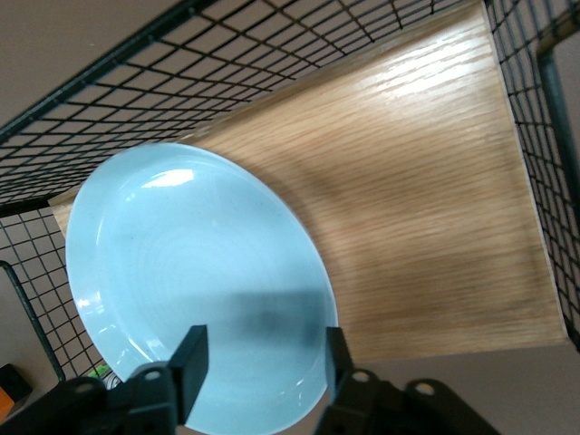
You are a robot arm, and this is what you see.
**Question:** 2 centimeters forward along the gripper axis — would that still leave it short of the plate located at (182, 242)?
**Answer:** Yep.

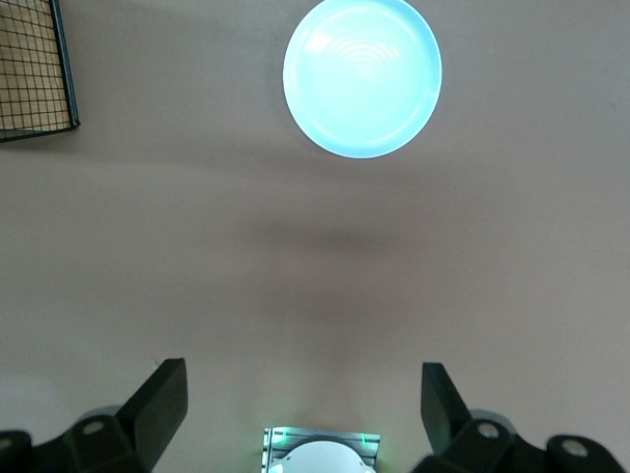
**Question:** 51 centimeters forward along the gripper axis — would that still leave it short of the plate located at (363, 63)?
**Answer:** Nope.

